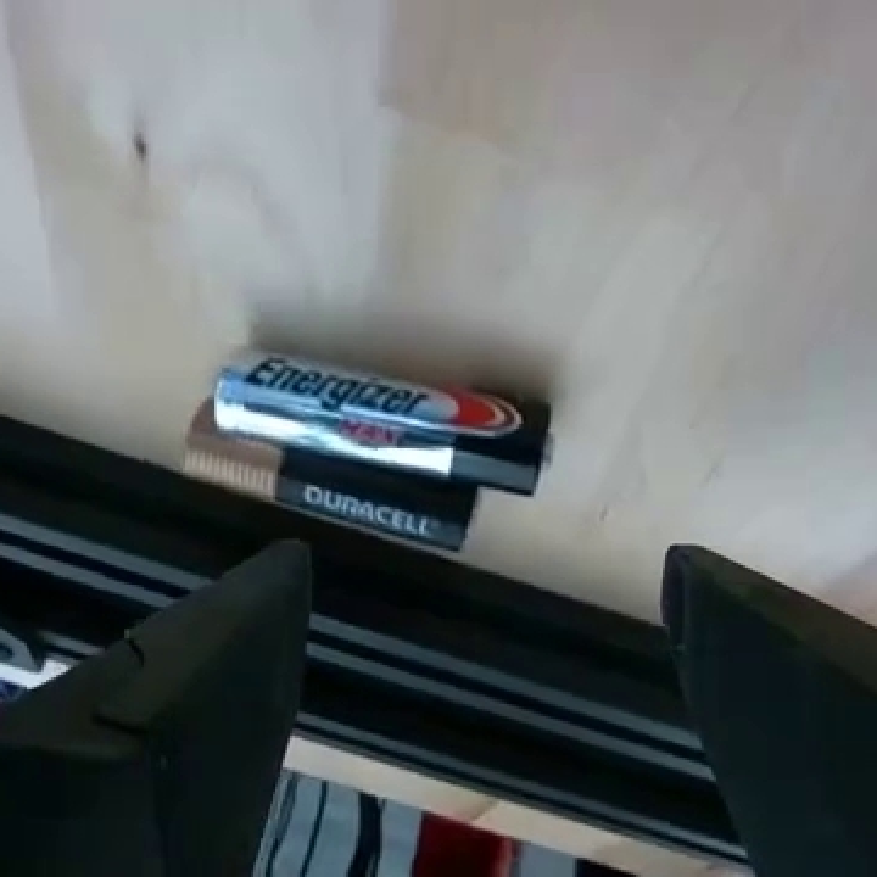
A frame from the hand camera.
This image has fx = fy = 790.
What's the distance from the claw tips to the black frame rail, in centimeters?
6.4
